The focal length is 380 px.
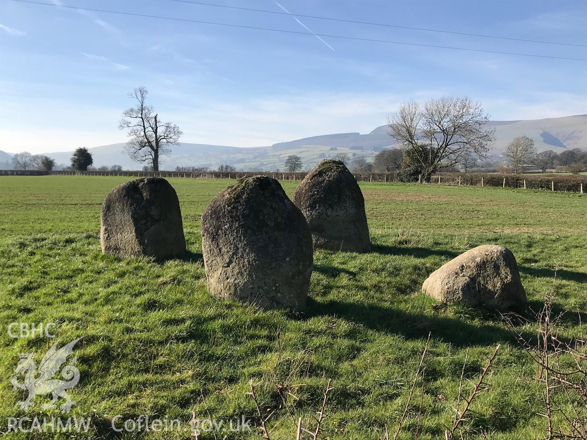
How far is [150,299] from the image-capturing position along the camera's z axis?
22.7 feet

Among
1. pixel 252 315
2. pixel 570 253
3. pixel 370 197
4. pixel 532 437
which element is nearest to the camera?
pixel 532 437

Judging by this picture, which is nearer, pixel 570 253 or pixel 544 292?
pixel 544 292

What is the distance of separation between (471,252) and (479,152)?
2280 inches

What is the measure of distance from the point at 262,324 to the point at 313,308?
1325 millimetres

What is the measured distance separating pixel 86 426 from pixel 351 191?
31.1 feet

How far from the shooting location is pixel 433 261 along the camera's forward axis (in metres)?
10.9

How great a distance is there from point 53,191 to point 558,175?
62923 mm

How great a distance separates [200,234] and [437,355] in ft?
30.5

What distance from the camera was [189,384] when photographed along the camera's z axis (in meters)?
4.73

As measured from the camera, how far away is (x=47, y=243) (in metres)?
11.2

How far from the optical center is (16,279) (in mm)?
8203

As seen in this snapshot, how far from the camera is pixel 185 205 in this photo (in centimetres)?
2762

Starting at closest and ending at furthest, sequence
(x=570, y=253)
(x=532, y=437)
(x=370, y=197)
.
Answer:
(x=532, y=437)
(x=570, y=253)
(x=370, y=197)

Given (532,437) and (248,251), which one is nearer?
(532,437)

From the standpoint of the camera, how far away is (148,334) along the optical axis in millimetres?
5691

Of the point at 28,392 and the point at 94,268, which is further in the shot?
the point at 94,268

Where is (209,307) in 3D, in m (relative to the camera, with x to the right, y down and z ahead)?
(-1.48, 1.54, 6.62)

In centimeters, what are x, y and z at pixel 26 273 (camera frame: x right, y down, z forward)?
(-612, 122, 864)

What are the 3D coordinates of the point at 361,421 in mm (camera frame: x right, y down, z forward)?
(788, 2325, 4344)

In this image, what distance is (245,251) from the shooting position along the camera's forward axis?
22.3 ft

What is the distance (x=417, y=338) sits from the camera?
6.53m

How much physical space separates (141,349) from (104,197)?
1363 inches
